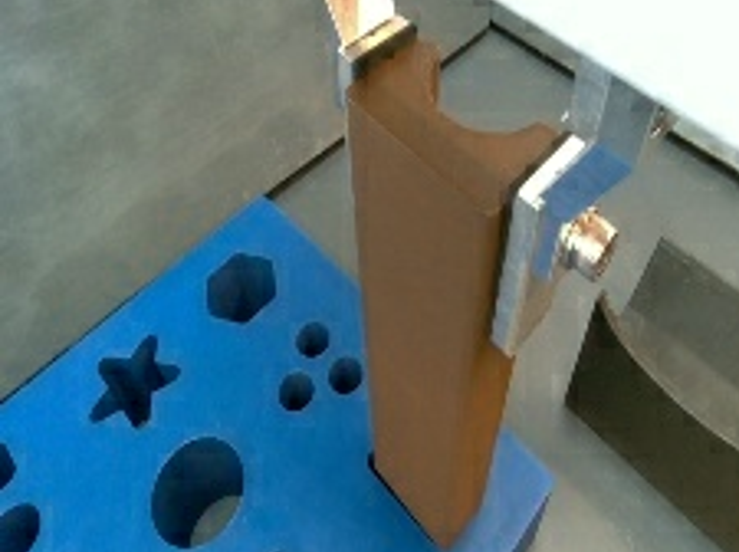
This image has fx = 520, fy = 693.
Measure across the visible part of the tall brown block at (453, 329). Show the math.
Real size ≈ 13.4 cm
Edge pixels: (453, 123), (453, 537)
Size in pixels = 537 - 123 = 414 px
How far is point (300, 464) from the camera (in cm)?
24.3
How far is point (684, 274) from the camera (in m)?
0.33
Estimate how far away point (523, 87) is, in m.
0.48
